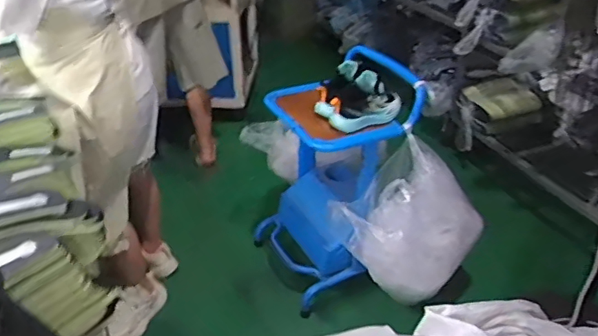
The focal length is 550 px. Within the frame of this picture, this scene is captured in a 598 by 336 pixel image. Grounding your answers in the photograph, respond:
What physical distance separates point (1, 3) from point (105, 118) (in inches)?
13.24

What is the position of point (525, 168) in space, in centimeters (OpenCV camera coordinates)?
(72.3, 0.1, 175.6)

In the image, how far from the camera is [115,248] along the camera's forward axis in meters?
1.411

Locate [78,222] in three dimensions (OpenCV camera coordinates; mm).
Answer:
(-268, 66, 669)

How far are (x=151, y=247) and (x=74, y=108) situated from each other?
54.9cm

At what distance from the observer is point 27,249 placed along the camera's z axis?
0.614 metres

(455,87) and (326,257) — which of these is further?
(455,87)

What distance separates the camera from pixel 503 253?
160.6 centimetres

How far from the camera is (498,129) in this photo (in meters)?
1.872

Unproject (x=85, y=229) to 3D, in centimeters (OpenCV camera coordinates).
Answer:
(-26.1, 7.5, 67.1)

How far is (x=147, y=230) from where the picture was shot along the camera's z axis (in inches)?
63.26

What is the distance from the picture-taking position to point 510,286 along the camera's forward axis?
1.609 m

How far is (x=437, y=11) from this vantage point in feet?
6.751

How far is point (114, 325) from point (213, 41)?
1114 millimetres

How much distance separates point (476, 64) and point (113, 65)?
135.8cm

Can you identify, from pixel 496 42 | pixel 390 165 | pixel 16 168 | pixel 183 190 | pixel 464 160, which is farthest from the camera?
pixel 183 190

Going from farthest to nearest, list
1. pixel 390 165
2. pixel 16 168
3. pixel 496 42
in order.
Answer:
1. pixel 496 42
2. pixel 390 165
3. pixel 16 168

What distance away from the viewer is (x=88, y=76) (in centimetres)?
126.4

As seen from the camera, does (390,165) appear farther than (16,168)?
Yes

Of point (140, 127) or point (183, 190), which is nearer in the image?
point (140, 127)

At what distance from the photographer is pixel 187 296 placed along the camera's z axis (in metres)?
1.725

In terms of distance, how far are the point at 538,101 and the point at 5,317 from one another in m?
1.786

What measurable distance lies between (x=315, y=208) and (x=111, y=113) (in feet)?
2.030
